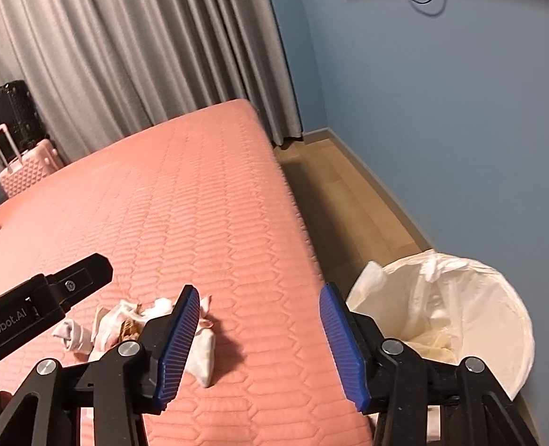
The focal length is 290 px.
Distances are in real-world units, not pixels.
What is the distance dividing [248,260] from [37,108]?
6.255ft

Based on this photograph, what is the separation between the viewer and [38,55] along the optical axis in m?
1.11

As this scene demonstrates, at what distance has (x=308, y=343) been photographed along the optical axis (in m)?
0.33

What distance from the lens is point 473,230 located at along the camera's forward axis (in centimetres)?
66.2

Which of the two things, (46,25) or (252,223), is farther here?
(46,25)

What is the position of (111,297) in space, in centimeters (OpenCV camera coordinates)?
(-28.5, 13.2, 44.4)

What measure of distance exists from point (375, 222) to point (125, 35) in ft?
5.30

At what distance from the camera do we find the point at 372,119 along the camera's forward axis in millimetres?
1110

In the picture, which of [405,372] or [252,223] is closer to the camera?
[405,372]

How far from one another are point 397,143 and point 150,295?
932 mm

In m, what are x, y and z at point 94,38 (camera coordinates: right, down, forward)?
(-0.997, -1.048, 1.171)

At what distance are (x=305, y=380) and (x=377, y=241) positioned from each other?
0.87 meters

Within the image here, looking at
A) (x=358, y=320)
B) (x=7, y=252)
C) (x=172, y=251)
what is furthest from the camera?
(x=7, y=252)

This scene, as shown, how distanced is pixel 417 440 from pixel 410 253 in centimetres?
104.9

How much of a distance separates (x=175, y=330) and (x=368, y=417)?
267 mm

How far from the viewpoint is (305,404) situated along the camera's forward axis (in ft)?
0.88

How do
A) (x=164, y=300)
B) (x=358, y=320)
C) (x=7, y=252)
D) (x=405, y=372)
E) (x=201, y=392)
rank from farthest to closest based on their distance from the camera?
(x=7, y=252) → (x=164, y=300) → (x=201, y=392) → (x=358, y=320) → (x=405, y=372)

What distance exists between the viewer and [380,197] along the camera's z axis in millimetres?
1244

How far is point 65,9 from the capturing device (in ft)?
3.25

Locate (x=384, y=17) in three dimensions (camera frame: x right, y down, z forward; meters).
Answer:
(0.351, -0.629, 0.692)

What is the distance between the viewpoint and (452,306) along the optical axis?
0.37m

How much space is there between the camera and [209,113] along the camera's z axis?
1.14m

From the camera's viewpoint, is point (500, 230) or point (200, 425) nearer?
point (200, 425)
